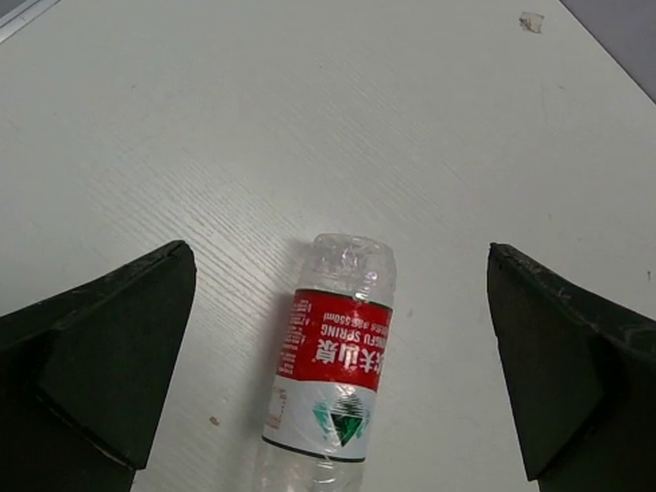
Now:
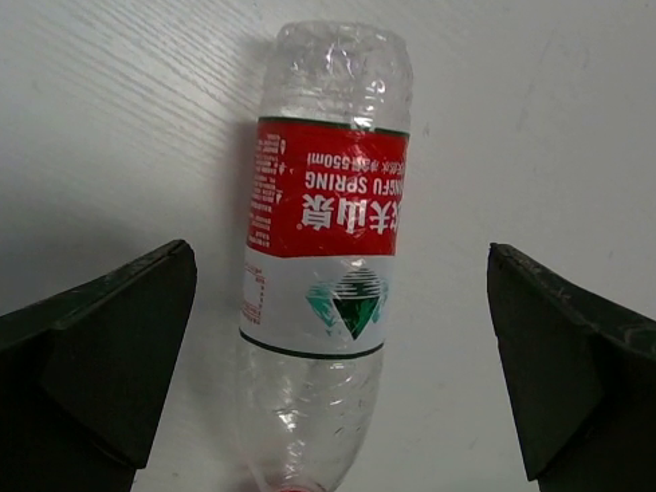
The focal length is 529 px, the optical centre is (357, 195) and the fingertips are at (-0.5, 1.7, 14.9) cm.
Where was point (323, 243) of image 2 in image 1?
[328, 372]
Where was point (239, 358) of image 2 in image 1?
[259, 459]
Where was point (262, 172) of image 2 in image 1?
[294, 323]
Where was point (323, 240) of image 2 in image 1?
[328, 370]
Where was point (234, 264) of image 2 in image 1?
[264, 392]
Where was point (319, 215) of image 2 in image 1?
[328, 353]
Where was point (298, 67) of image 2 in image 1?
[324, 260]
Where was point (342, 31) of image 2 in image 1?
[354, 241]
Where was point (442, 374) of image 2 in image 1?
out of view
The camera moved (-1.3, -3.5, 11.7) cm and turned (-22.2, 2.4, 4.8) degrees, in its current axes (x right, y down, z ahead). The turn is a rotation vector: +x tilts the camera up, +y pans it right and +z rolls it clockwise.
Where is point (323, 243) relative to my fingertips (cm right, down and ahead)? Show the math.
Same point in image 1: (328, 372)
Lens distortion: small
With the camera's turn undone = (328, 372) rotated by (22.2, -2.4, -4.8) degrees = (313, 164)
Disparity in y = 164 − 243 = -79 px
Pixels from centre = 164 − 195 = -31 px
Depth = (focal length × move down − pixels from centre × move ahead) / disparity = (529 × (-3.5) − (-31) × 11.7) / (-79) = (-1851.5 − (-362.7)) / (-79) = -1488.8 / (-79) = 18.8 cm
Right of the camera = (x − centre x) × depth / focal length = (323 − 357) × 18.8 / 529 = -1.2 cm
Down from the camera = (y − centre y) × depth / focal length = (243 − 195) × 18.8 / 529 = 1.7 cm
Offset = (right, down, depth) − fingertips = (-1.2, 1.7, 18.8) − (-0.5, 1.7, 14.9) = (-0.7, 0.0, 3.9) cm
Between the fingers? no
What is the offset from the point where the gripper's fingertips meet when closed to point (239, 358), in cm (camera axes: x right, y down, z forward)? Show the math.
Same point in image 1: (259, 459)
Lens distortion: small
With the camera's turn undone = (259, 459) rotated by (22.2, -2.4, -4.8) degrees = (259, 243)
Disparity in y = 243 − 358 = -115 px
Pixels from centre = 243 − 195 = 48 px
Depth = (focal length × move down − pixels from centre × move ahead) / disparity = (529 × (-3.5) − 48 × 11.7) / (-115) = (-1851.5 − 561.6) / (-115) = -2413.1 / (-115) = 21.0 cm
Right of the camera = (x − centre x) × depth / focal length = (239 − 357) × 21.0 / 529 = -4.7 cm
Down from the camera = (y − centre y) × depth / focal length = (358 − 195) × 21.0 / 529 = 6.5 cm
Offset = (right, down, depth) − fingertips = (-4.7, 6.5, 21.0) − (-0.5, 1.7, 14.9) = (-4.2, 4.8, 6.1) cm
Between the fingers? no
